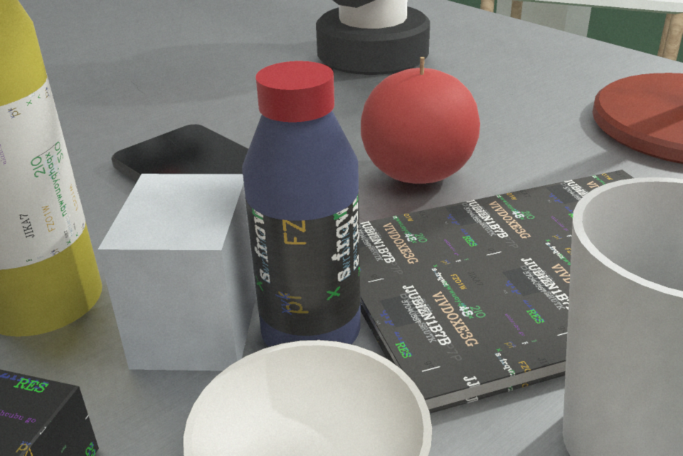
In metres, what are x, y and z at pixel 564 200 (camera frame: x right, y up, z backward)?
(0.130, 0.016, -0.416)

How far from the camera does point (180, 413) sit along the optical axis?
11.78 inches

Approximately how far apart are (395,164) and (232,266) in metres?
0.156

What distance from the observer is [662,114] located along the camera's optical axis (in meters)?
0.501

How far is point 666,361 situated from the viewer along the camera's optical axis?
215 millimetres

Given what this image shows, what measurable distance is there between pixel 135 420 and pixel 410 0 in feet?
2.073

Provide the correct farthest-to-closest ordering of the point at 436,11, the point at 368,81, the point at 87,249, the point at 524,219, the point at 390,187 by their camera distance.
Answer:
1. the point at 436,11
2. the point at 368,81
3. the point at 390,187
4. the point at 524,219
5. the point at 87,249

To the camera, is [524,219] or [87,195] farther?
[87,195]

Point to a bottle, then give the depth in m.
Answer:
(303, 209), 0.280 m

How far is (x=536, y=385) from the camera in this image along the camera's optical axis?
0.307 meters

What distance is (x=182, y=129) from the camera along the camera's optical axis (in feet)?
1.687

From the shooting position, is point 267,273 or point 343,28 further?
point 343,28

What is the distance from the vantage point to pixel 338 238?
293mm

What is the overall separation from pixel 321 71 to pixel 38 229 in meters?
0.148

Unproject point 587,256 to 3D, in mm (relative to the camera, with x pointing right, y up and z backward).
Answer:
(76, -9, -221)

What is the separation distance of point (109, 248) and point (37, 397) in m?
0.063

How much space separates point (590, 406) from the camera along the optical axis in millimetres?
249

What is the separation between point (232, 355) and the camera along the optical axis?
314 millimetres
